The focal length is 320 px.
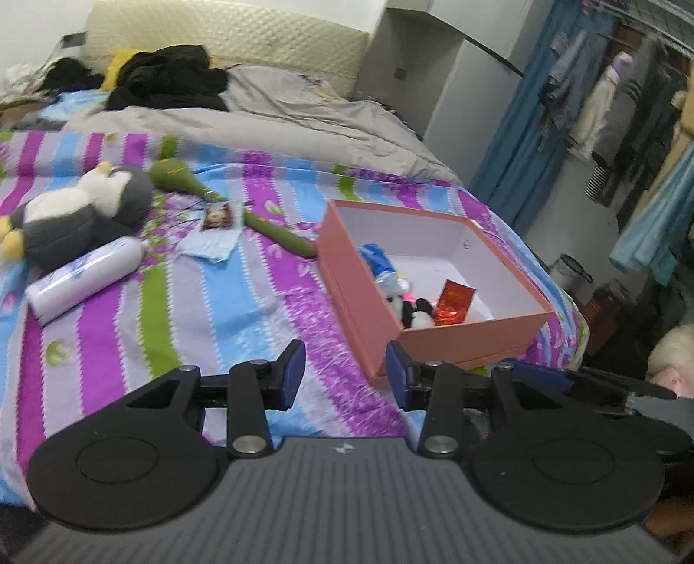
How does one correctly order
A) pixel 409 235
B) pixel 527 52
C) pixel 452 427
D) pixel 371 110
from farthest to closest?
pixel 527 52 > pixel 371 110 > pixel 409 235 > pixel 452 427

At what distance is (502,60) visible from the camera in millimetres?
1804

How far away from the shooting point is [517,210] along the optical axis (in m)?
2.323

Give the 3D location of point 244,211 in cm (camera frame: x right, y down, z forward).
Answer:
(-20.3, -12.1, 62.0)

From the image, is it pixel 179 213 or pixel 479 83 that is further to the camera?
pixel 479 83

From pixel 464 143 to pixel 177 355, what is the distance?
249.0 cm

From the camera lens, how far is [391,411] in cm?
38.8

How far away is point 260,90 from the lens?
1.061 meters

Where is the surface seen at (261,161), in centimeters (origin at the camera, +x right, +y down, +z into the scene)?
(-22.1, -28.7, 79.1)

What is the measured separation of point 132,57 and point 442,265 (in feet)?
4.662

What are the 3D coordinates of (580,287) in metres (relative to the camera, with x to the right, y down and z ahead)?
(1.757, 0.117, 1.980)

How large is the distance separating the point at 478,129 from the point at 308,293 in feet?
7.665

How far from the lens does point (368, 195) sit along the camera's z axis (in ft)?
2.936

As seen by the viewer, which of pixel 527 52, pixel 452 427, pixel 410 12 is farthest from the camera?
pixel 527 52

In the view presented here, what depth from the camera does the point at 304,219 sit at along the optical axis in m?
0.713

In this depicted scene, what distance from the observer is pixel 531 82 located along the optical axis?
1.954 m

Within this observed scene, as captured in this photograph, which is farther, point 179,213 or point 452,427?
point 179,213

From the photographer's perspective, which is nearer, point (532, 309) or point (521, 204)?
point (532, 309)

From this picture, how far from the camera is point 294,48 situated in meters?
1.679

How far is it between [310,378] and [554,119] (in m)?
1.692

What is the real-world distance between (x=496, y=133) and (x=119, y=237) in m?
2.699

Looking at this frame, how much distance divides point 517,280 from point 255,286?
0.485 metres

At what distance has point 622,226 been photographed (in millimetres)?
1126
